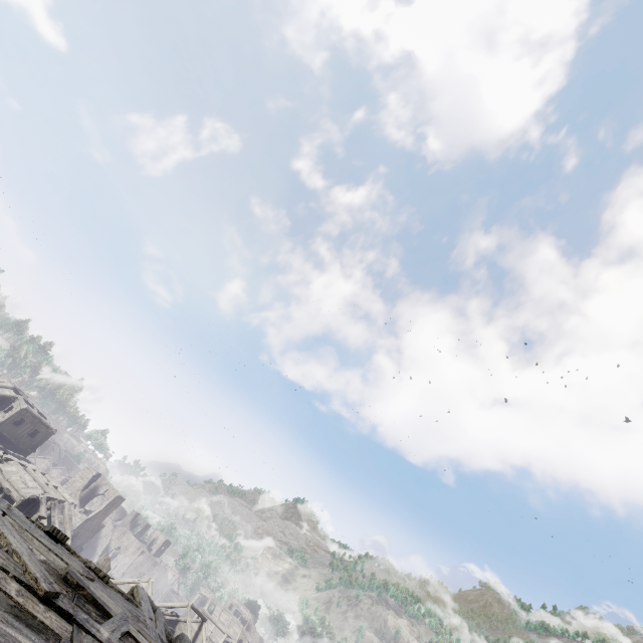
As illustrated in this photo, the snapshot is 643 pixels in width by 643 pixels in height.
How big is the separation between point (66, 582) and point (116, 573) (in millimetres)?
90014

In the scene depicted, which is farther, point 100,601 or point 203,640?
point 203,640

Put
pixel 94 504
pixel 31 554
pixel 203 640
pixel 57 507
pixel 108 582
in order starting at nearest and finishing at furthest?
pixel 31 554 < pixel 108 582 < pixel 57 507 < pixel 203 640 < pixel 94 504

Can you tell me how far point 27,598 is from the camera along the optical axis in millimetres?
4922

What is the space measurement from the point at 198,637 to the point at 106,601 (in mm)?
44423

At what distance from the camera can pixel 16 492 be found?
27109 millimetres

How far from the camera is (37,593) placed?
5102 millimetres

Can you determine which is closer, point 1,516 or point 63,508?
point 1,516

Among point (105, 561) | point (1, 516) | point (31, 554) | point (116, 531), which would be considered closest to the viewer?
point (31, 554)

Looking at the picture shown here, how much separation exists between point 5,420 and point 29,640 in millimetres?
44039

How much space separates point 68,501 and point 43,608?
40.3m

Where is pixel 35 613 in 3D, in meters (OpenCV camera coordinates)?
(-4.27, 4.36, 4.80)

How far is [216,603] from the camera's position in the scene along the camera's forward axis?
56688 mm

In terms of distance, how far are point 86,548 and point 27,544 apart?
8171 centimetres

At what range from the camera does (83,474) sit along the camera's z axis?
46500 millimetres

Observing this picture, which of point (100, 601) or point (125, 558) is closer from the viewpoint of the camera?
point (100, 601)

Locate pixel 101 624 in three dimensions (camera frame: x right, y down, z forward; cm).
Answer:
(-407, 561, 596)

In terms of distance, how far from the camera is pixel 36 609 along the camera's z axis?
4887mm

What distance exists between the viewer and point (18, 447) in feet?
121

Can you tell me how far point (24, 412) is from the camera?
3634 cm

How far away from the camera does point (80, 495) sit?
49.4 meters

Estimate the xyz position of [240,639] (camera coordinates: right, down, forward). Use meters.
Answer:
(-14.66, 57.64, 58.28)

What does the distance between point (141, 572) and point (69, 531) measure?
2139 inches
